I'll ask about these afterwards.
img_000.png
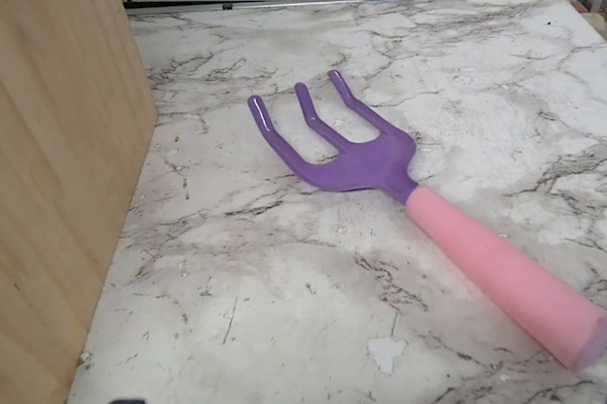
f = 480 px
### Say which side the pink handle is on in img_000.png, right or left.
right

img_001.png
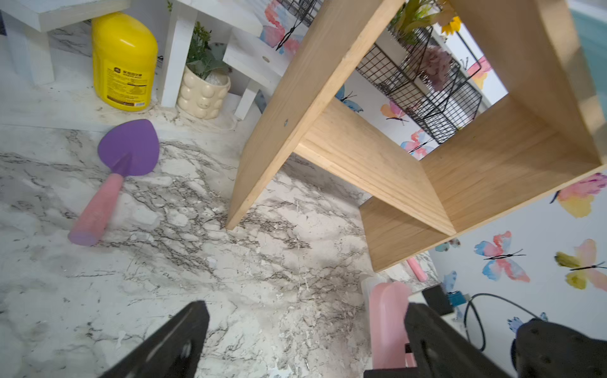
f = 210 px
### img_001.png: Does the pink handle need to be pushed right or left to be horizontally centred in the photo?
right

